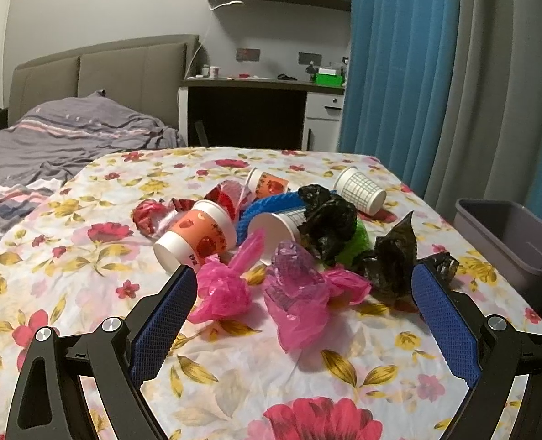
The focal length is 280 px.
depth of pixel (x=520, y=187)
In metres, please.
The camera is 0.445 m from pixel (x=520, y=187).

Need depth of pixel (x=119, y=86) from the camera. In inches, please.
Roughly 60.1 in.

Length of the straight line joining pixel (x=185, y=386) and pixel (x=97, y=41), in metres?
Roughly 2.438 m.

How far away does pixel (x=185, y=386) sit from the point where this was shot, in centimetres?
Maybe 19.5 cm.

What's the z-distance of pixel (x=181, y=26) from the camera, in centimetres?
I'd say 160.3 cm.

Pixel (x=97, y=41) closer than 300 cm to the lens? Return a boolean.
true

